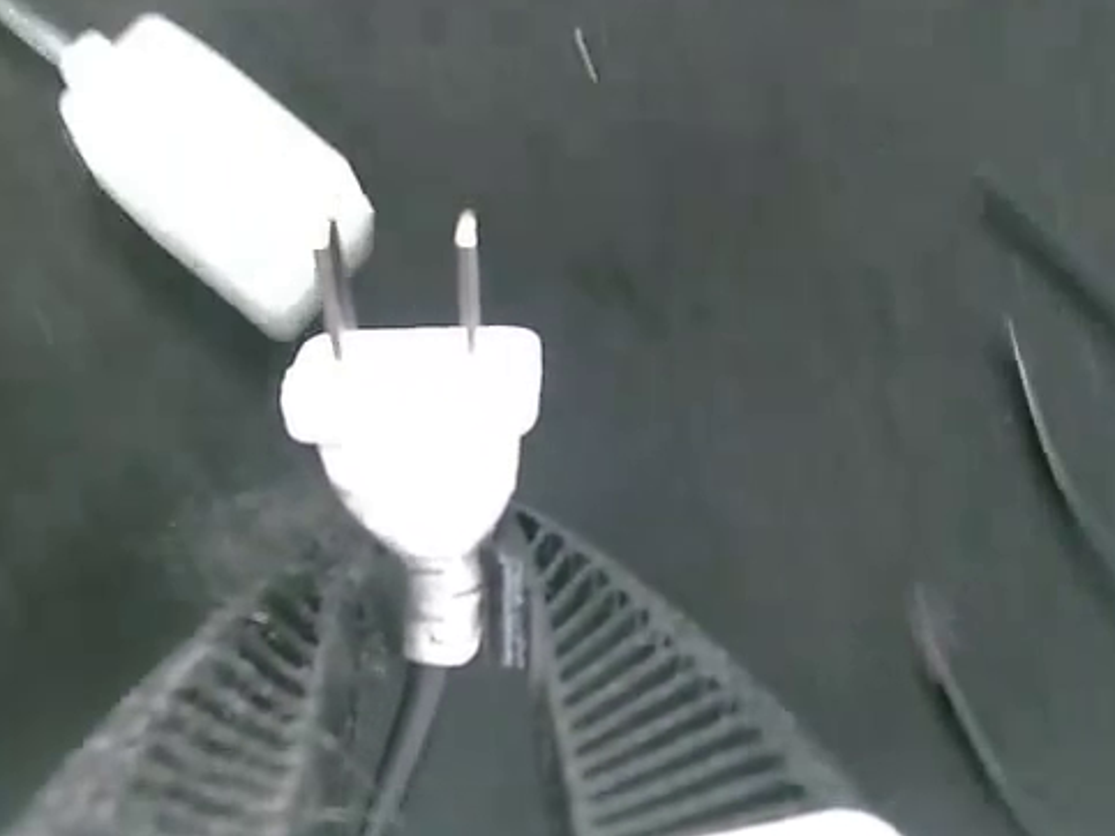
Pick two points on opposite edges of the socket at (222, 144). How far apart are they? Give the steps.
Real size ≈ 3.4 cm
Edges: (149, 232), (265, 94)
Size in pixels = sqrt((265 - 149)^2 + (232 - 94)^2) = 180 px
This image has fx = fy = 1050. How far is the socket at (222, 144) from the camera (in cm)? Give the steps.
Distance from the camera = focal length * real size / size in pixels = 1050 * 3.4 / 180 = 19.8 cm
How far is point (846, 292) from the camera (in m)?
0.242
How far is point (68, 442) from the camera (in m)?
0.197
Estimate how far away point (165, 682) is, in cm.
9.8
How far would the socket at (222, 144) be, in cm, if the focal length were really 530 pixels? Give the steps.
Distance from the camera = focal length * real size / size in pixels = 530 * 3.4 / 180 = 10.0 cm
